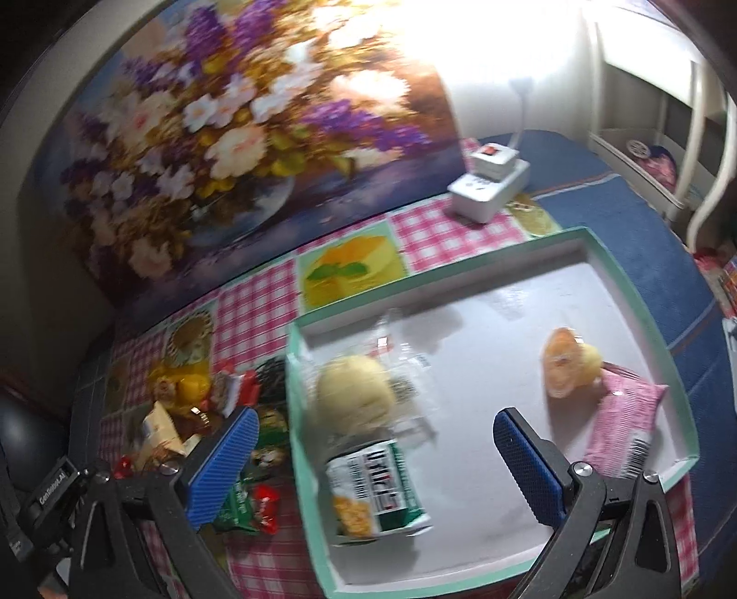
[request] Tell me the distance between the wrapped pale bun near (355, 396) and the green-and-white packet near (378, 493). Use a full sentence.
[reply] The estimated distance from the green-and-white packet near (378, 493) to the wrapped pale bun near (355, 396) is 65 millimeters.
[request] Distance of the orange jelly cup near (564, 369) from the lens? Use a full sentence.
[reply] The orange jelly cup near (564, 369) has a depth from the camera of 153 millimeters.
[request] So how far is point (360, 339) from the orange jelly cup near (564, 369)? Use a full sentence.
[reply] Taking depth into account, point (360, 339) and the orange jelly cup near (564, 369) are 166 millimeters apart.
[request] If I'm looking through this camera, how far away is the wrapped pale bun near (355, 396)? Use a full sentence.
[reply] Measured from the camera, the wrapped pale bun near (355, 396) is 179 millimeters away.
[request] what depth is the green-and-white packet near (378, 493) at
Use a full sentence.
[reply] Seen from the camera, the green-and-white packet near (378, 493) lies at a depth of 153 millimeters.
